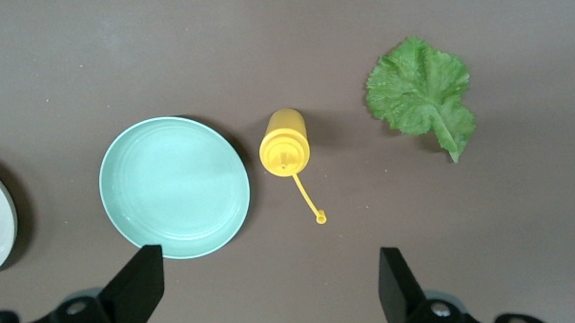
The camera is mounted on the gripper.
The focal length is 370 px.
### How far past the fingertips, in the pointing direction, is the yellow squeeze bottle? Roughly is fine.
about 0.18 metres

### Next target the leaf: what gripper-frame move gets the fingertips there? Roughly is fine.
0.16 metres to the right / 0.07 metres up / 0.31 metres forward

